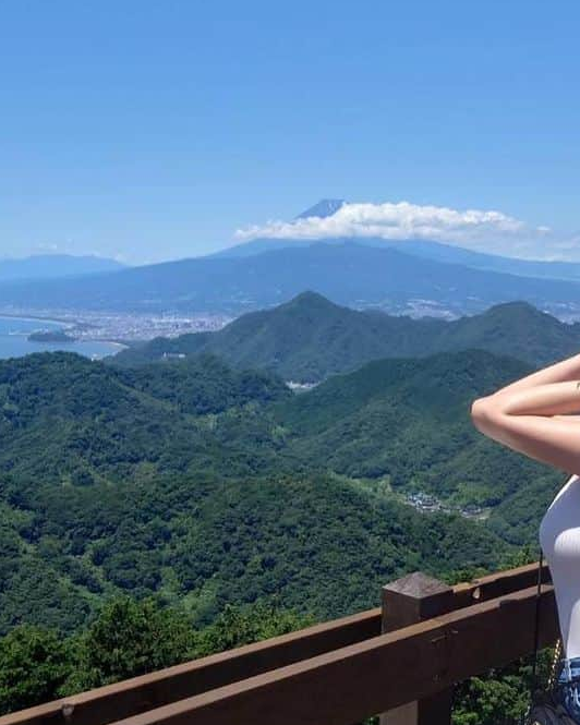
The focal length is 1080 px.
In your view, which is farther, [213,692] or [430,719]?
[430,719]

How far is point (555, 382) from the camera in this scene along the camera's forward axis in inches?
67.0

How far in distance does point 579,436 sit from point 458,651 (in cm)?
38

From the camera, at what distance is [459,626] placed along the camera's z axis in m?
1.62

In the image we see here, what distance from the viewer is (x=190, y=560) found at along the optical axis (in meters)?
72.3

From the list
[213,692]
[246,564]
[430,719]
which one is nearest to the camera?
[213,692]

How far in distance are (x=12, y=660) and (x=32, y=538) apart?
50.5 meters

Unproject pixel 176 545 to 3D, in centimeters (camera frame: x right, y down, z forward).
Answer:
(-764, 1246, 7495)

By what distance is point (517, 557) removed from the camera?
5216 cm

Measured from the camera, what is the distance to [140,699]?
148 cm

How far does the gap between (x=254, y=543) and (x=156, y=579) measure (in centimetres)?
654

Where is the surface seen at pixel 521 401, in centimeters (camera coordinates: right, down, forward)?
(36, 6, 165)

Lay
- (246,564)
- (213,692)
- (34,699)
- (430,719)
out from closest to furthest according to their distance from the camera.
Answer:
1. (213,692)
2. (430,719)
3. (34,699)
4. (246,564)

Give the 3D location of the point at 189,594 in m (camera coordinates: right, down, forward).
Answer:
(-6.16, 14.44, 68.60)

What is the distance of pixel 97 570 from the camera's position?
243ft

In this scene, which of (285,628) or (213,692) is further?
(285,628)

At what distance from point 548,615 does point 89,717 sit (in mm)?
761

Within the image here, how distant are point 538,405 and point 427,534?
228ft

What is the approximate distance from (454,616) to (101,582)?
73.1 meters

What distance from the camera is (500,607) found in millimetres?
1696

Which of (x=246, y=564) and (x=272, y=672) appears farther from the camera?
(x=246, y=564)

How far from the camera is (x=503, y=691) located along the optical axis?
31.2m

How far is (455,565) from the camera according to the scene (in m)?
63.9
